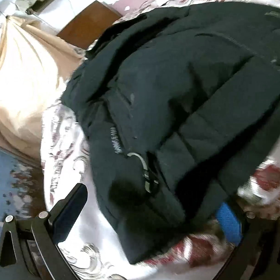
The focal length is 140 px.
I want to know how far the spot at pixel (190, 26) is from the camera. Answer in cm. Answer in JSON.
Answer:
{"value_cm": 17.5}
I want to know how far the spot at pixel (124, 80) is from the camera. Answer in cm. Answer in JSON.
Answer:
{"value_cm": 17.4}
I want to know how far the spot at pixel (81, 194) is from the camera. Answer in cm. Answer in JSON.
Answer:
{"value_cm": 9.2}
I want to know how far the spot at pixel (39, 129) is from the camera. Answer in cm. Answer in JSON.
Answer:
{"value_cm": 98.6}
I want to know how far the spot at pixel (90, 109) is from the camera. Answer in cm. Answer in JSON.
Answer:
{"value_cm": 26.2}
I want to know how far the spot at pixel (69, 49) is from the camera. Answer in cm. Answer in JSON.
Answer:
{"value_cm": 122.1}
